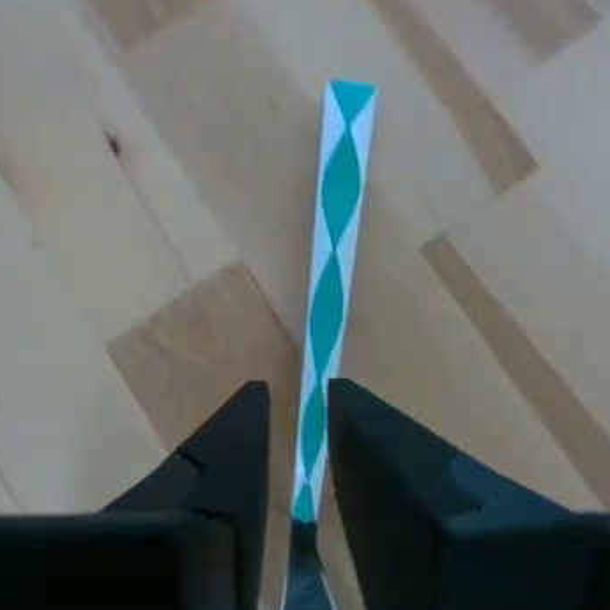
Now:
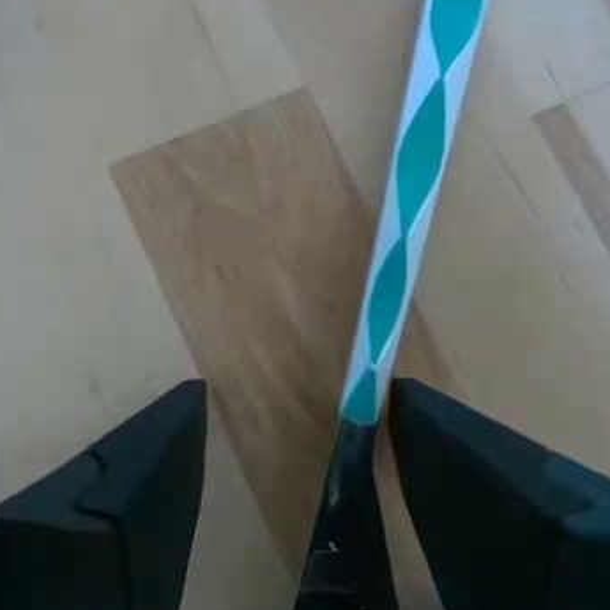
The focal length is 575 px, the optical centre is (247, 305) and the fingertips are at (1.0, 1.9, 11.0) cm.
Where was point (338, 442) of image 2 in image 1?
[293, 536]
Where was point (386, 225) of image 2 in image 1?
[307, 371]
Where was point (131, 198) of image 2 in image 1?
[125, 368]
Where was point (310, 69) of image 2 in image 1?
[243, 242]
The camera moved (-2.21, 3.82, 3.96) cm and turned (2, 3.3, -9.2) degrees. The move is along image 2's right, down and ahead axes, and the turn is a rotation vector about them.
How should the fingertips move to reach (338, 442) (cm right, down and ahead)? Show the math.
Same point in image 1: (293, 536)
Lens distortion: small
Corrected for the turn = (293, 536) rotated by (-2, -3.3, 9.2) degrees = (221, 561)
Disparity in y = 561 - 442 = 119 px
Pixels from centre = 561 - 305 = 256 px
Depth = (focal length * move down - pixels from centre * move ahead) / disparity = (575 * 3.82 - 256 * 3.96) / 119 = (2196.5 - 1013.76) / 119 = 1182.74 / 119 = 9.9 cm
Right of the camera = (x - centre x) * depth / focal length = (338 - 247) * 9.9 / 575 = 1.6 cm
Down from the camera = (y - centre y) * depth / focal length = (442 - 305) * 9.9 / 575 = 2.4 cm
Offset = (right, down, depth) - fingertips = (1.6, 2.4, 9.9) - (1.0, 1.9, 11.0) = (0.6, 0.5, -1.1) cm
Between the fingers? yes
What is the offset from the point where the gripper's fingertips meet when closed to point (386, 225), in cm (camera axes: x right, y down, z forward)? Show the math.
Same point in image 1: (307, 371)
Lens distortion: small
Corrected for the turn = (307, 371) rotated by (-2, -3.3, 9.2) degrees = (261, 397)
Disparity in y = 397 - 225 = 172 px
Pixels from centre = 397 - 305 = 92 px
Depth = (focal length * move down - pixels from centre * move ahead) / disparity = (575 * 3.82 - 92 * 3.96) / 172 = (2196.5 - 364.32) / 172 = 1832.18 / 172 = 10.7 cm
Right of the camera = (x - centre x) * depth / focal length = (386 - 247) * 10.7 / 575 = 2.6 cm
Down from the camera = (y - centre y) * depth / focal length = (225 - 305) * 10.7 / 575 = -1.5 cm
Offset = (right, down, depth) - fingertips = (2.6, -1.5, 10.7) - (1.0, 1.9, 11.0) = (1.6, -3.4, -0.3) cm
Between the fingers? no
